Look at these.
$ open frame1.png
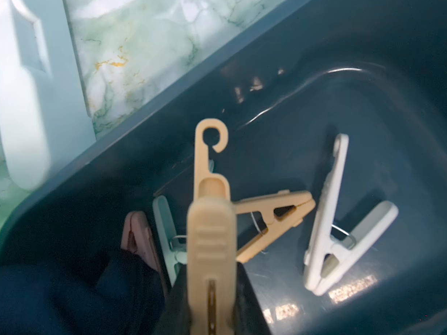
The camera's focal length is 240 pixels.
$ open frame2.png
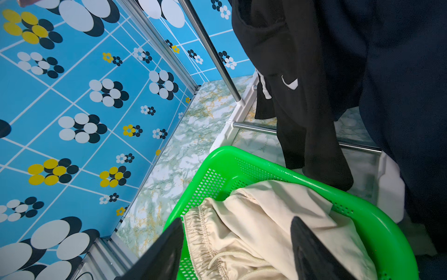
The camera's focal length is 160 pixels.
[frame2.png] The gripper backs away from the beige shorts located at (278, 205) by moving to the left.
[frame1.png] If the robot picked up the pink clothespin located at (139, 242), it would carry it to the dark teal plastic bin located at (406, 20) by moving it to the right in the frame.
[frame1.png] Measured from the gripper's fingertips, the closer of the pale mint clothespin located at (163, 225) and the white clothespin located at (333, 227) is the pale mint clothespin.
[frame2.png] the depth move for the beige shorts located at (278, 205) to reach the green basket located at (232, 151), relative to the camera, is farther
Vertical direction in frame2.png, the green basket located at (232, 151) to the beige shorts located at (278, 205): down.
